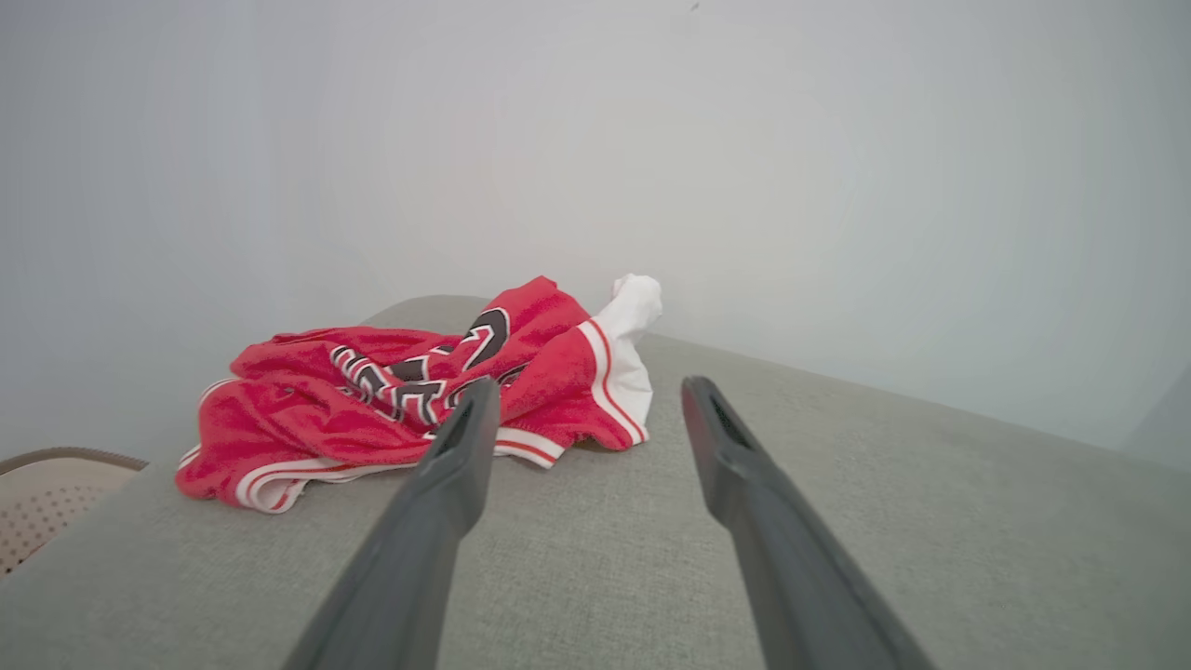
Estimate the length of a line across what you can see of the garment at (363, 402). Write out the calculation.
Actual size ≈ 27.2 cm
Opposite edges: (199, 430), (637, 357)
Size in pixels = sqrt((637 - 199)^2 + (430 - 357)^2) = 444 px
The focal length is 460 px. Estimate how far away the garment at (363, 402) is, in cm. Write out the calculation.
Depth = focal length * actual size / size in pixels = 460 * 27.2 / 444 = 28.2 cm
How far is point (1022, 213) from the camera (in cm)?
53.5
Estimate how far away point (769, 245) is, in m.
0.600
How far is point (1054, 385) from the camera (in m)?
0.616
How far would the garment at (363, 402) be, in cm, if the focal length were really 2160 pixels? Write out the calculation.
Depth = focal length * actual size / size in pixels = 2160 * 27.2 / 444 = 132.3 cm
